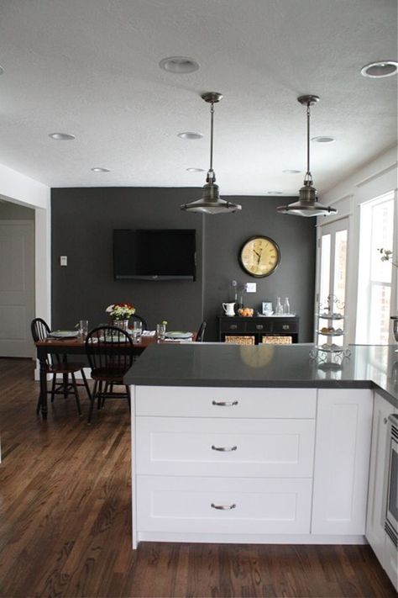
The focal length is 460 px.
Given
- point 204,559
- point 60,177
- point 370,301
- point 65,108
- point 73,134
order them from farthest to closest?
point 60,177, point 370,301, point 73,134, point 65,108, point 204,559

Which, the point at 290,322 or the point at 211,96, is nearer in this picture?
the point at 211,96

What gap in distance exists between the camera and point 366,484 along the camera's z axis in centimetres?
226

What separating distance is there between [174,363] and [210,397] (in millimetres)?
375

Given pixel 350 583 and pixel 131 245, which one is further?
pixel 131 245

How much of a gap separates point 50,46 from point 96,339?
2.96 metres

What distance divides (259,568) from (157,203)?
4.66m

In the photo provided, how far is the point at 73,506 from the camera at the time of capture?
2783 millimetres

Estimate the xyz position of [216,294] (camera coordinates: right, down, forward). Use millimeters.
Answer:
(238, -58, 6359)

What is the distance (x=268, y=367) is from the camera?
2.50 m

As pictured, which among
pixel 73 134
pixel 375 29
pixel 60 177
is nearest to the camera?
pixel 375 29

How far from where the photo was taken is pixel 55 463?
11.2ft

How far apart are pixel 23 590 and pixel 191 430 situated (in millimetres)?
1012

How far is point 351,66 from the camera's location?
228cm

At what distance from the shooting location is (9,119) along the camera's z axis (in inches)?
124

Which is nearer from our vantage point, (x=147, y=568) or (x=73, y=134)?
(x=147, y=568)

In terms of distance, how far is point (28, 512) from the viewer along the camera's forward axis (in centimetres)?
270

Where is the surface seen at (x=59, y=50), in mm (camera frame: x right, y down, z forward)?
(-657, -1164, 2164)

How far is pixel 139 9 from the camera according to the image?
180cm

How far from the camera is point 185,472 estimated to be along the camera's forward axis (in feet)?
7.50

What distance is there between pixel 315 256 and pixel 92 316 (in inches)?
124

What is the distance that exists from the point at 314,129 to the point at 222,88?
100 cm

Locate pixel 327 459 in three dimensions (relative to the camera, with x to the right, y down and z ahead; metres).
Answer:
(0.63, 0.79, 2.26)
